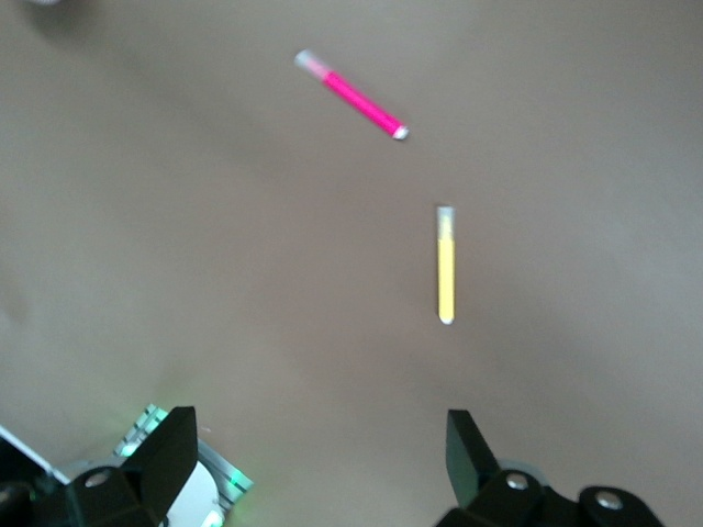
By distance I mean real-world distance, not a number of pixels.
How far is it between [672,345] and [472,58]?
363mm

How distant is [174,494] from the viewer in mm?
132

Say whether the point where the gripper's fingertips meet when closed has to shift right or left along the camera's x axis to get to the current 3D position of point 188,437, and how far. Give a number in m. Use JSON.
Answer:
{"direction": "left", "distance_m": 0.046}

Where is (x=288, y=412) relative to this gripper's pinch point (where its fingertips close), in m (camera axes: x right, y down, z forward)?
(-0.079, 0.141, 0.415)

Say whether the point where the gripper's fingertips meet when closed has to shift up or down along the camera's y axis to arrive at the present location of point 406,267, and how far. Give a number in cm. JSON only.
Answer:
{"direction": "up", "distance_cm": 5.7}

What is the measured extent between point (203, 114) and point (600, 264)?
17.93 inches

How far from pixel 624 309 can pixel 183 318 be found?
0.527m

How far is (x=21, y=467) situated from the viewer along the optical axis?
704 mm

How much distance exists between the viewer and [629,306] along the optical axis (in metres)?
0.443

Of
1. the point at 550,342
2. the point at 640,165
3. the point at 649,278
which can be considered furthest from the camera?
the point at 550,342

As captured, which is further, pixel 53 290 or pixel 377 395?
pixel 53 290

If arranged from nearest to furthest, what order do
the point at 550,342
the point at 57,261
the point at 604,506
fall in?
1. the point at 604,506
2. the point at 550,342
3. the point at 57,261

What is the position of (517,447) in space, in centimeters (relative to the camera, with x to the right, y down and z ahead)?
(20.3, 22.6, 52.3)

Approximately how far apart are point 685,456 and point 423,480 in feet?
1.008

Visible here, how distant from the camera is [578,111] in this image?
39.7 cm

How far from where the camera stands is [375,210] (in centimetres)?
46.7

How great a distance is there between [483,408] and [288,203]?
340 mm

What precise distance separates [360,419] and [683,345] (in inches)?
14.84

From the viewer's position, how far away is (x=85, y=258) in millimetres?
568

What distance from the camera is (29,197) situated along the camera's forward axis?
55.6 cm

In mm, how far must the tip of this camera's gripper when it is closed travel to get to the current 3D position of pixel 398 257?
327

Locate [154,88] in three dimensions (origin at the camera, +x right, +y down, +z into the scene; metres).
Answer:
(-0.225, -0.199, 0.475)

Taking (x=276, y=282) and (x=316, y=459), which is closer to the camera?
(x=276, y=282)

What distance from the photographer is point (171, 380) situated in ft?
1.980

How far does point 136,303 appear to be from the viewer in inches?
22.60

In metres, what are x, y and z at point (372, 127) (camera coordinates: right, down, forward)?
(0.019, -0.142, 0.440)

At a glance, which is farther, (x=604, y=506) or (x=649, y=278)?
(x=649, y=278)
